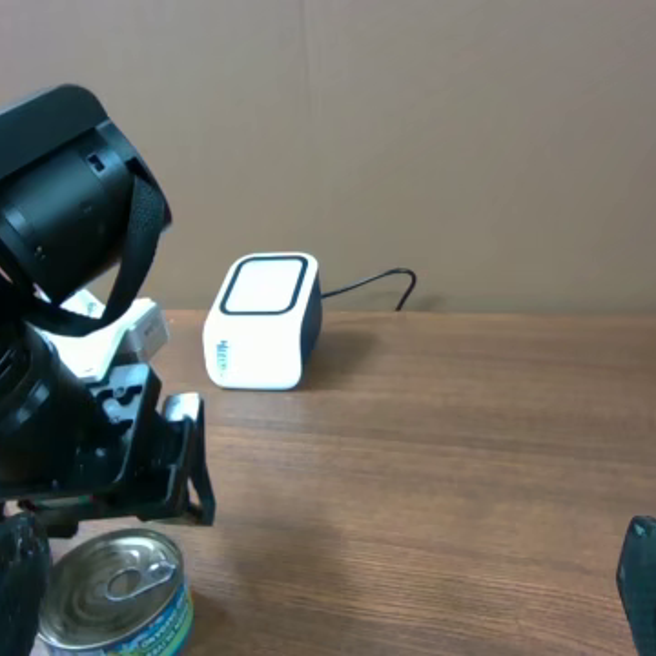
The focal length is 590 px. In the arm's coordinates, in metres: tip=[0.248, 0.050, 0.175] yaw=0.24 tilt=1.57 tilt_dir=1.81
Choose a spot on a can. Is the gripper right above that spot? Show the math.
Can: pixel (117, 602)
Where the gripper would land: below the image
Error right in the image ≈ -0.124 m
Error up in the image ≈ 0.133 m
Image right, in the arm's axes = (cos(yaw), sin(yaw)) = (cos(0.24), sin(0.24)) = (0.971, 0.238)
Image up, in the arm's axes = (-sin(yaw), cos(yaw)) = (-0.238, 0.971)
Move = error right * image right + error up * image up = -0.124 * (0.971, 0.238) + 0.133 * (-0.238, 0.971) = (-0.152, 0.100) m
Goal = tip + move = (0.248, 0.050) + (-0.152, 0.100) = (0.096, 0.150) m
Distance to move = sqrt((-0.152)^2 + 0.100^2) = 0.182 m
Lined up (within 0.02 m)? 0.182 >= 0.02, so no
